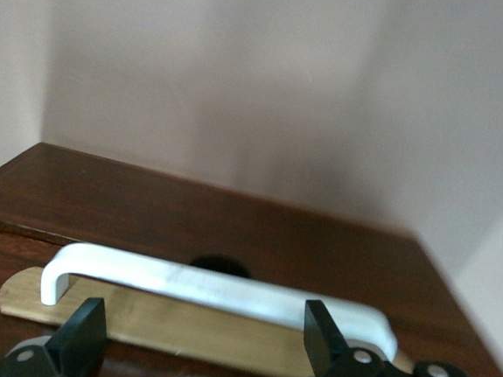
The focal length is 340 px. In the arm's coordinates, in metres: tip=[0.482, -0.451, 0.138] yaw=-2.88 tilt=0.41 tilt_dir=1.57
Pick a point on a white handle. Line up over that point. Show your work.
White handle: at (249, 298)
Going straight down, the gripper lands at: (231, 182)
Error right in the image ≈ 0.022 m
Error up in the image ≈ 0.015 m (as if seen from straight overhead; perspective puts the point's pixel below the landing spot)
Image right, in the arm's axes = (cos(yaw), sin(yaw)) = (cos(-2.88), sin(-2.88)) = (-0.966, -0.259)
Image up, in the arm's axes = (-sin(yaw), cos(yaw)) = (0.259, -0.966)
Move = error right × image right + error up × image up = 0.022 × (-0.966, -0.259) + 0.015 × (0.259, -0.966) = (-0.017, -0.020) m
Target = tip + move = (0.482, -0.451) + (-0.017, -0.020) = (0.465, -0.471) m
Distance to move = √((-0.017)² + (-0.020)²) = 0.026 m
Lined up before the move (within 0.02 m)? 0.026 ≥ 0.02, so no
